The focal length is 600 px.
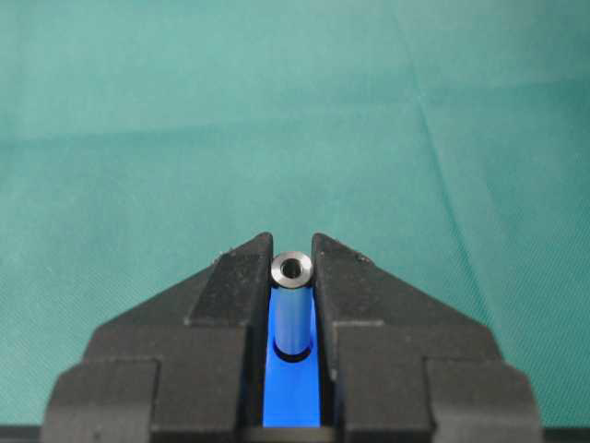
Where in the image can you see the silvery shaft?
(292, 309)

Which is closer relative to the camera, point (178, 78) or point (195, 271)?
point (195, 271)

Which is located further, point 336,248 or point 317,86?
point 317,86

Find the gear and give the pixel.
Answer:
(290,397)

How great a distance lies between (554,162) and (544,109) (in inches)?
1.39

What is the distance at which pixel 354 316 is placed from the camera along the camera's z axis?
100 millimetres

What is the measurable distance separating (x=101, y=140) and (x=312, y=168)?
0.359ft

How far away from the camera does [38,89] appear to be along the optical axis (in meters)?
0.326

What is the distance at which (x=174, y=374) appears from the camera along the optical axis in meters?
0.082

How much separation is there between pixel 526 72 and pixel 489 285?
13.7cm

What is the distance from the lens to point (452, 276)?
0.872 feet

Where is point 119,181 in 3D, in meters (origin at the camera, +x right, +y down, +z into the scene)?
(-0.084, -0.024, 0.294)

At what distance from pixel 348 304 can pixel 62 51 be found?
297mm

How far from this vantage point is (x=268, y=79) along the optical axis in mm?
328

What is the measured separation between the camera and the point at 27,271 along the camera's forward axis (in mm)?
269

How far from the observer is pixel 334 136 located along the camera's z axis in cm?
30.8

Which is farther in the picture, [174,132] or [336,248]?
[174,132]

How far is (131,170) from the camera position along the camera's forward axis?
29.7 cm

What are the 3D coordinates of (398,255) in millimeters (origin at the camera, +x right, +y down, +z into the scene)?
(49, 11, 271)
